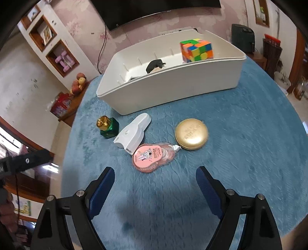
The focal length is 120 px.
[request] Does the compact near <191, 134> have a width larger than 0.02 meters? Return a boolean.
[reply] true
